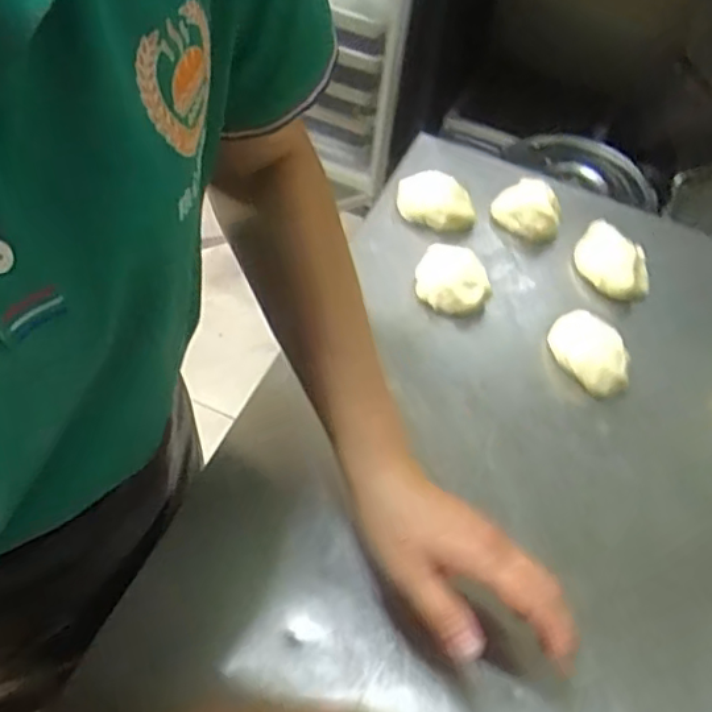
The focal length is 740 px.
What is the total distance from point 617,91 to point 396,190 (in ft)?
4.36

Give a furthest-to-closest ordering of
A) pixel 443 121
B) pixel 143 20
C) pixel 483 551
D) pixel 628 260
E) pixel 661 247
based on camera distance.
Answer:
pixel 443 121 → pixel 661 247 → pixel 628 260 → pixel 483 551 → pixel 143 20

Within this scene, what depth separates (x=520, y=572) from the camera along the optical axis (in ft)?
1.39

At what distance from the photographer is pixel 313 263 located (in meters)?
0.46

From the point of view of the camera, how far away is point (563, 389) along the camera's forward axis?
627mm

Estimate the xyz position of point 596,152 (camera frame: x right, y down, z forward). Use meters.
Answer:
(0.501, -0.424, 1.539)

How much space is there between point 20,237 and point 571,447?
0.48 m

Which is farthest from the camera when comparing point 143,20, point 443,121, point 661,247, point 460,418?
point 443,121

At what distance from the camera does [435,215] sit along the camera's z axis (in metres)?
0.70

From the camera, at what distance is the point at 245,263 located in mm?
484

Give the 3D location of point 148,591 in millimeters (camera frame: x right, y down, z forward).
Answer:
(-168, 190, 598)

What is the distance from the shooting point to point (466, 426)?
2.018 ft

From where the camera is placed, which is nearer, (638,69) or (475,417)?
(475,417)

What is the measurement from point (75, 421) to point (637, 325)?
1.782ft

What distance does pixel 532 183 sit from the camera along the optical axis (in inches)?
27.89

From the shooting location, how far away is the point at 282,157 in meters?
0.45

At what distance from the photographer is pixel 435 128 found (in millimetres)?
1714

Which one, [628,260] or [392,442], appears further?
[628,260]

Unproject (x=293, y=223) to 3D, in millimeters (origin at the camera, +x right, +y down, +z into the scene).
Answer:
(-39, -82, 459)

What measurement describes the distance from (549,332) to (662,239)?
0.700 ft

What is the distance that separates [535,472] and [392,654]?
19.1 cm

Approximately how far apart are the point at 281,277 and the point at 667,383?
371 mm
